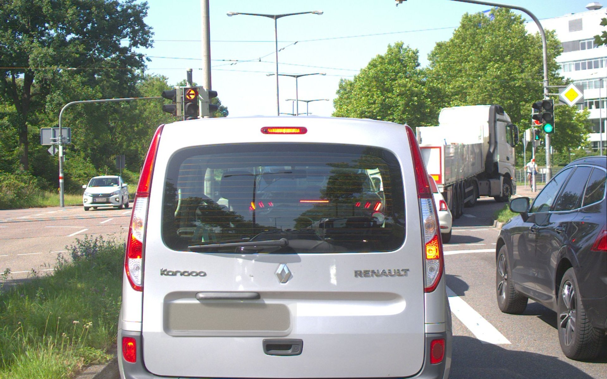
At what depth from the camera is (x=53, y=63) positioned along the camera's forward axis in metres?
67.2

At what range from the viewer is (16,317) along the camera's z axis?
955 cm

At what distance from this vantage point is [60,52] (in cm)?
6854

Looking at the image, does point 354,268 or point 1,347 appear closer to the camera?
point 354,268

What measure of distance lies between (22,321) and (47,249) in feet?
44.3

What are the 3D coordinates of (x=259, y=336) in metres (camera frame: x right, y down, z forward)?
(-0.21, 0.74, 5.33)

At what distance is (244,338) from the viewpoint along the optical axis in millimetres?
5571

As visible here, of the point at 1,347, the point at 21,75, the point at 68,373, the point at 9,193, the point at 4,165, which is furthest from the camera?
the point at 21,75

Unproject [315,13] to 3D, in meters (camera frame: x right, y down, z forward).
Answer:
(0.79, -9.50, 59.98)

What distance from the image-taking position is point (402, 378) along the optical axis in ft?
17.6

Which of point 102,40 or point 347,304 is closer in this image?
point 347,304

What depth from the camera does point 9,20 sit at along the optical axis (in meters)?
68.6

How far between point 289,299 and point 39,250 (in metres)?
18.1

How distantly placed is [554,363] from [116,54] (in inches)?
2629

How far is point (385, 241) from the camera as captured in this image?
5.49 metres

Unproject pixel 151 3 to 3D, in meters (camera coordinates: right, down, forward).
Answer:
(-10.41, -12.59, 75.28)

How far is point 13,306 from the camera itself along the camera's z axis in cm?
998

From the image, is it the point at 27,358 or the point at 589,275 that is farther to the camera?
the point at 589,275

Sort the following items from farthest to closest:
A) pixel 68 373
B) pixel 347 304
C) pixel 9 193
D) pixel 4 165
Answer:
pixel 4 165
pixel 9 193
pixel 68 373
pixel 347 304

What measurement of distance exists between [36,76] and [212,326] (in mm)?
71021

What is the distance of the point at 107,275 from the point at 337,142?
8064 mm

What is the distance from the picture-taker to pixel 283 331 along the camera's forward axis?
5.45 m

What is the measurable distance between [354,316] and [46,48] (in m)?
65.1
